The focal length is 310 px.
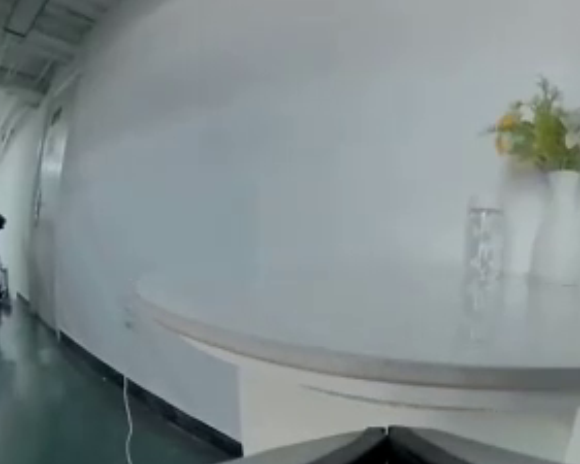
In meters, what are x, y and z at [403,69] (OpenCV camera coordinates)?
(0.274, -0.442, 0.756)

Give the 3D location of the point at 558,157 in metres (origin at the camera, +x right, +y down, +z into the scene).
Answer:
(0.432, -0.143, 0.393)

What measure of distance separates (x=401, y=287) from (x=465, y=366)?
2.126ft

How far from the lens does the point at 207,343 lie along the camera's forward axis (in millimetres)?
136

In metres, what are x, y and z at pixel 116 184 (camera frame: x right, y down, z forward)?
(-0.907, -0.255, 1.650)

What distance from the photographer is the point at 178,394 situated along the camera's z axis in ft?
3.979

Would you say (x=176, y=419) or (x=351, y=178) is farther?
(x=176, y=419)

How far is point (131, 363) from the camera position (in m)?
1.463

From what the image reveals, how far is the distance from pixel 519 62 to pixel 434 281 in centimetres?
57.7

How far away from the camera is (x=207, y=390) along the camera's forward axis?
3.614ft

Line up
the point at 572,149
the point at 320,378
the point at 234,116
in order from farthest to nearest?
the point at 234,116 > the point at 572,149 > the point at 320,378

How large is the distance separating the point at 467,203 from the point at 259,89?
0.788 m

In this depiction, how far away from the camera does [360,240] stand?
0.776 meters

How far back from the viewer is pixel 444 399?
3.50 inches

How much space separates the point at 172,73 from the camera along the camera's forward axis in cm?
144.8

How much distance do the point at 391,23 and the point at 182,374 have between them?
140.4cm

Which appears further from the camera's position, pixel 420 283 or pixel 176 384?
pixel 176 384

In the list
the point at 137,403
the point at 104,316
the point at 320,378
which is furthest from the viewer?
the point at 104,316

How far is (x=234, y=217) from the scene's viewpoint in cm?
106.4

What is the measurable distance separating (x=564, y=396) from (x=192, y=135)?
1.355 metres

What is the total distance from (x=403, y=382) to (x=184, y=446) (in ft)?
4.311

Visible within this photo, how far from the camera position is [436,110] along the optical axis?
2.263 feet

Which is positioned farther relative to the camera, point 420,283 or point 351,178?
point 351,178
